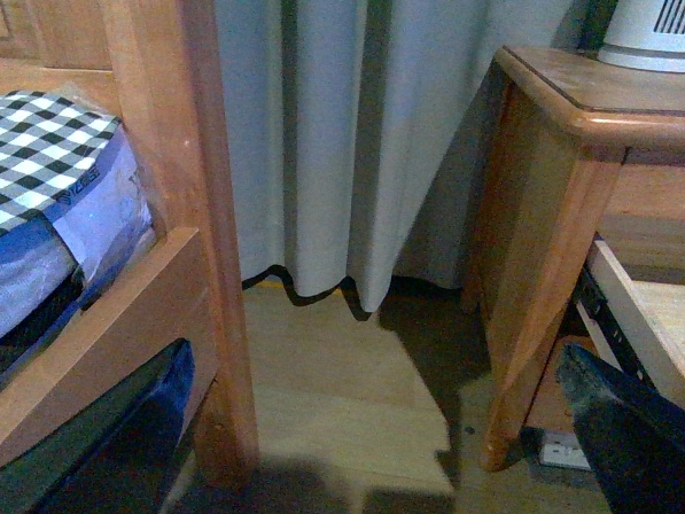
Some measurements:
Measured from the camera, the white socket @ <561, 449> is 61.3 cm away.
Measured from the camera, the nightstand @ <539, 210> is 46.4 cm away.
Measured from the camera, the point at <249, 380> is 54.2 cm away.
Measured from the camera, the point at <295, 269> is 90.8 cm away.
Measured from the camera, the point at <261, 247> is 89.9 cm away.
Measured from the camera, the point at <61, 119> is 31.3 cm away.
